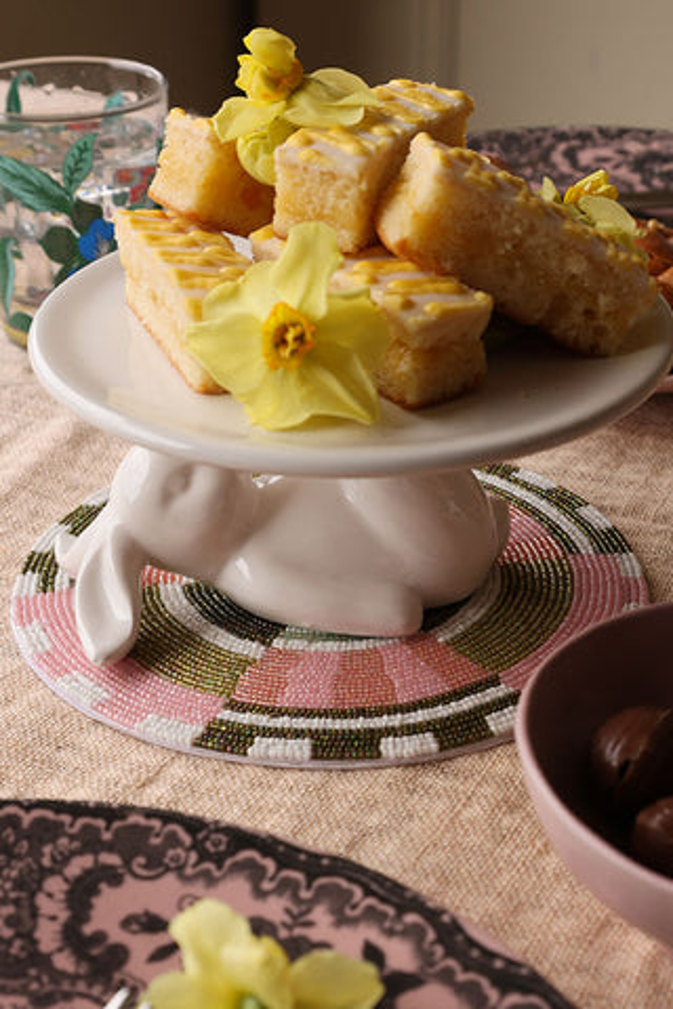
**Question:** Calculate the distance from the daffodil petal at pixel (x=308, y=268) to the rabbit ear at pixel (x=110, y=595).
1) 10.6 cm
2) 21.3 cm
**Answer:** 2

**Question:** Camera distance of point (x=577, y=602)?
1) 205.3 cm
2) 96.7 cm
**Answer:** 2

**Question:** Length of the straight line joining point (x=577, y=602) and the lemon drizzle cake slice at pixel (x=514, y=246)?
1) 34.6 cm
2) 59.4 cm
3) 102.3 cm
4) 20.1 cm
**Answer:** 4

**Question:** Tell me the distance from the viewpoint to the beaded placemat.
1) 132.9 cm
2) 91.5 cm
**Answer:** 2

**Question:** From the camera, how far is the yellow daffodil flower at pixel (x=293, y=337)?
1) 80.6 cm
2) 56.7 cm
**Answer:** 1

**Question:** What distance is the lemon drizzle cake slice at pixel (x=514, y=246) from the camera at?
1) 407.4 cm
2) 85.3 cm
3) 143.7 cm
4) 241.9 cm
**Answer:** 2

